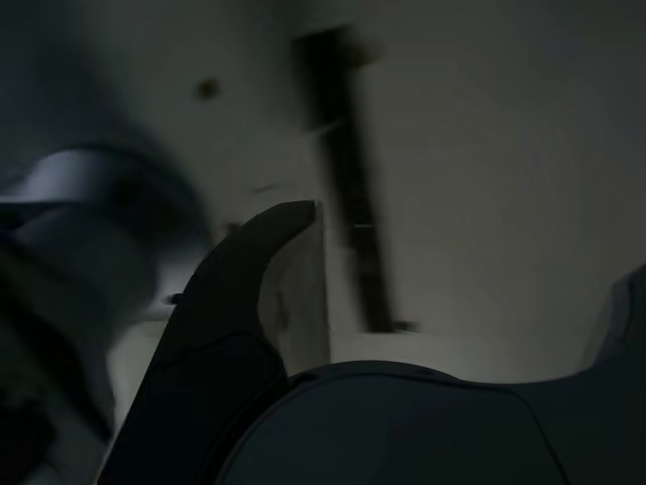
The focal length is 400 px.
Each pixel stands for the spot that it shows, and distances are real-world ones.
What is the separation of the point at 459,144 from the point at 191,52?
4.46 inches

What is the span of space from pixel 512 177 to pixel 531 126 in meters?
0.021

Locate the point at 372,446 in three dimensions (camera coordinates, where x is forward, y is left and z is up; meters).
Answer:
(0.054, -0.007, -0.028)

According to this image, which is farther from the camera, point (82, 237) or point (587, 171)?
point (82, 237)

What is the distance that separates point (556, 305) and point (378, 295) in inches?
3.35

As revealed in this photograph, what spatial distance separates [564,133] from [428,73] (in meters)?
0.056

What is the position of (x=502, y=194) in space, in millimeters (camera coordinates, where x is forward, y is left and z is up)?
(163, -76, 20)

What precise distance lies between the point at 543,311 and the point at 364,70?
141 millimetres

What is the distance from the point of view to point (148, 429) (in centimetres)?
6.1

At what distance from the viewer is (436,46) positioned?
13.8 centimetres

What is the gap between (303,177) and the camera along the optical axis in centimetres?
17.7

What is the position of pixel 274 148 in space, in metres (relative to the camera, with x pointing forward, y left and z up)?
(0.172, 0.020, 0.041)

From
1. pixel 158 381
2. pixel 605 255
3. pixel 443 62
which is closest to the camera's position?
pixel 158 381

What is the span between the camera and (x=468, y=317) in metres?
0.202

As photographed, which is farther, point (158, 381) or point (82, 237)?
point (82, 237)

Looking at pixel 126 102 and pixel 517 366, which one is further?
pixel 517 366

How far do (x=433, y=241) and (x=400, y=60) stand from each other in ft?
0.263

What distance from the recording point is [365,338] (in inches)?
8.87

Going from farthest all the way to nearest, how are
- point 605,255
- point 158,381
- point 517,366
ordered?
point 517,366, point 605,255, point 158,381

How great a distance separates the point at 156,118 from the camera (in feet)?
0.576

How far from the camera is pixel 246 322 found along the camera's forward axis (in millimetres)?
76

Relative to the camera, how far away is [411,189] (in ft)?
0.557

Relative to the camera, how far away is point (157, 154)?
18.5 cm
